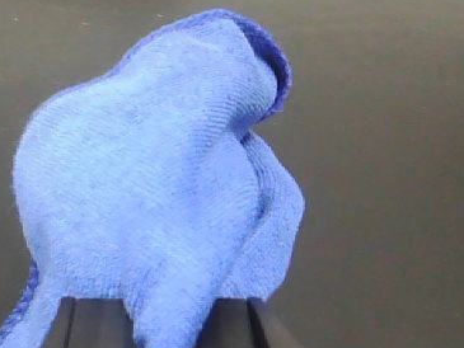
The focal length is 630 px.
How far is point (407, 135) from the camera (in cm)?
46.4
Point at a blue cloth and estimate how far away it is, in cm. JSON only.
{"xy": [156, 206], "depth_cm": 12.3}
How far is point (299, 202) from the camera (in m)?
0.153
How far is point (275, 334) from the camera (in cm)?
9.9
